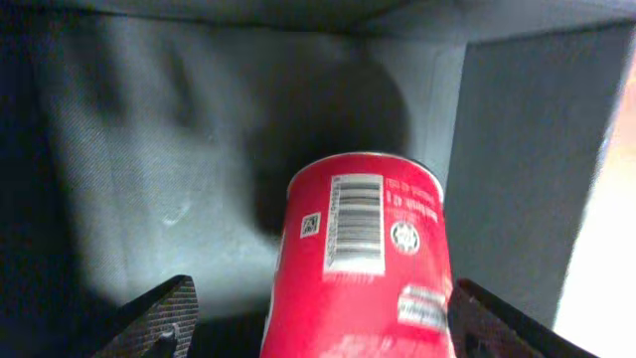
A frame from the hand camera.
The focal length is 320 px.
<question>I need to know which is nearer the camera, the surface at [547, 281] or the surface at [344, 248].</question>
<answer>the surface at [344, 248]</answer>
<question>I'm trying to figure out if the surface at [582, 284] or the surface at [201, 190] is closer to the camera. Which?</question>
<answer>the surface at [201, 190]</answer>
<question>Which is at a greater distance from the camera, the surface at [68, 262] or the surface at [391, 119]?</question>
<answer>the surface at [391, 119]</answer>
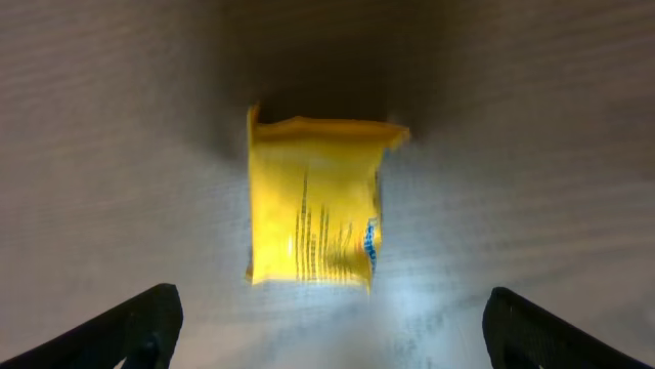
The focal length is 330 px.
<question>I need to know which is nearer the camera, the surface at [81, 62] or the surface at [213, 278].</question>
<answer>the surface at [81, 62]</answer>
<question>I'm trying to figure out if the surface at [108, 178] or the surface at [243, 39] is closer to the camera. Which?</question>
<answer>the surface at [243, 39]</answer>
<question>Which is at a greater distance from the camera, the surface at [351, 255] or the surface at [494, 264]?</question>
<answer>the surface at [494, 264]</answer>
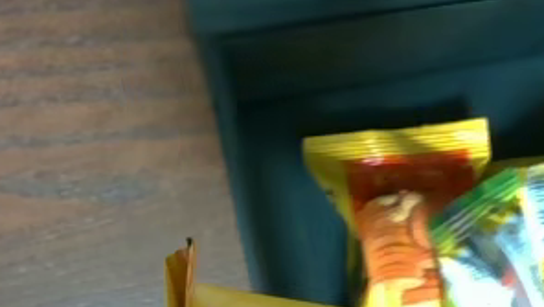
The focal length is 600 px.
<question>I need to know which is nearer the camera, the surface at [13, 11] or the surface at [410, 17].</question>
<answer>the surface at [410, 17]</answer>
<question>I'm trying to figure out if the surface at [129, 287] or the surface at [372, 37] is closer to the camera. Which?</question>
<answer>the surface at [372, 37]</answer>
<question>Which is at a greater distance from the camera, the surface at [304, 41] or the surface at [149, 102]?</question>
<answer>the surface at [149, 102]</answer>
